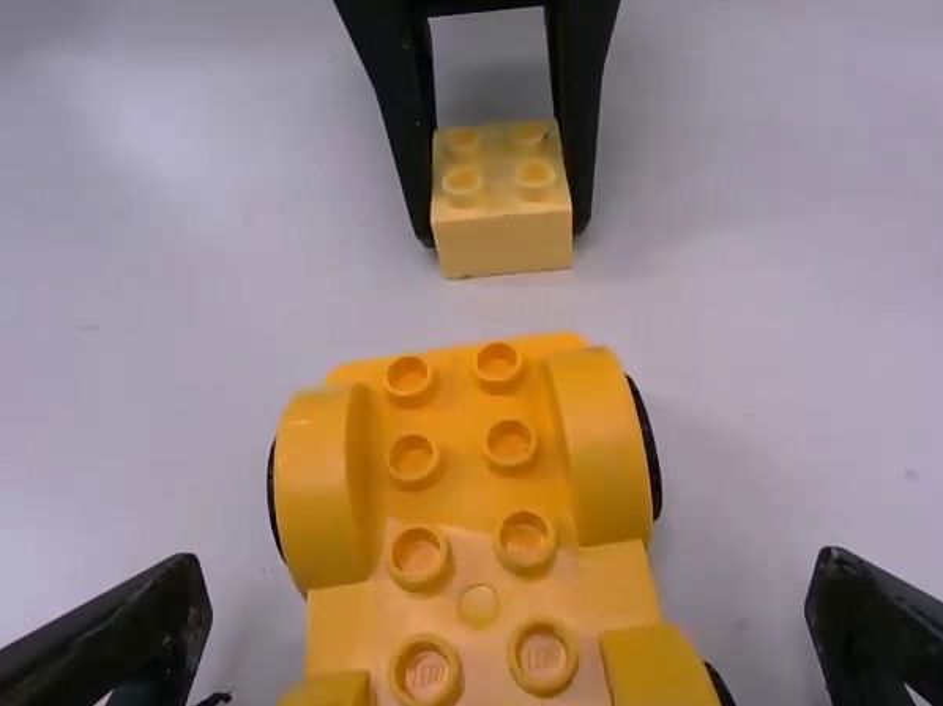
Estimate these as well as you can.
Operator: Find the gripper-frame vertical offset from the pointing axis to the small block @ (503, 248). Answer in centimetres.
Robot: The gripper should go 3.2 cm up.
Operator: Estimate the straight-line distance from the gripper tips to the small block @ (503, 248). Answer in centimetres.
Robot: About 8.1 cm straight-line.
